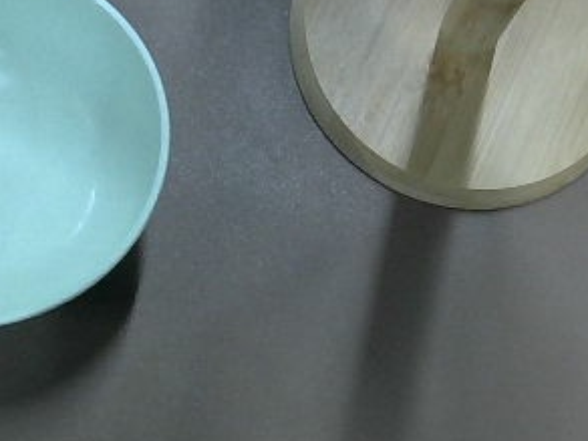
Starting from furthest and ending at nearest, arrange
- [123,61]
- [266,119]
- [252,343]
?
[266,119] → [252,343] → [123,61]

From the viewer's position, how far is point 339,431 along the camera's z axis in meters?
0.35

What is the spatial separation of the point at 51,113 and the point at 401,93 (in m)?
0.14

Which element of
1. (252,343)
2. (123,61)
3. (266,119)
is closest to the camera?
(123,61)

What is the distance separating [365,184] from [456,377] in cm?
8.6

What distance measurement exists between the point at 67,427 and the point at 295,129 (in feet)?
0.49

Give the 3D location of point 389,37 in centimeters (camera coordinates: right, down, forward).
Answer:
(3.9, -7.6, 39.4)

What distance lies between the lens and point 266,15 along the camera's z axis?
403mm

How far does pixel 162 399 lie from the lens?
0.35m

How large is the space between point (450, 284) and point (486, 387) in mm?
43

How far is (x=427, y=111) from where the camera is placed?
0.39 meters

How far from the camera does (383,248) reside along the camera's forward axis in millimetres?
379

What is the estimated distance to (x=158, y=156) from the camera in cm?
32.1

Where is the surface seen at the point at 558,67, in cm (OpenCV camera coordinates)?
(11.0, -6.3, 39.9)

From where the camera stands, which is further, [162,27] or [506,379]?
[162,27]

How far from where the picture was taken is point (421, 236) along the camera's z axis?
0.38 metres

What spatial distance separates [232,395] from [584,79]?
0.20 meters

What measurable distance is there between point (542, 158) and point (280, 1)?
128 millimetres

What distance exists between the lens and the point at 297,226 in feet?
1.24

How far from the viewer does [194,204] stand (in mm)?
374

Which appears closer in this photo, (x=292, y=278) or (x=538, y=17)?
(x=292, y=278)

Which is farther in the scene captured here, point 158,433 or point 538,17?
point 538,17

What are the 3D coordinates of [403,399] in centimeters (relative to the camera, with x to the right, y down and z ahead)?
(4.3, 7.0, 36.1)
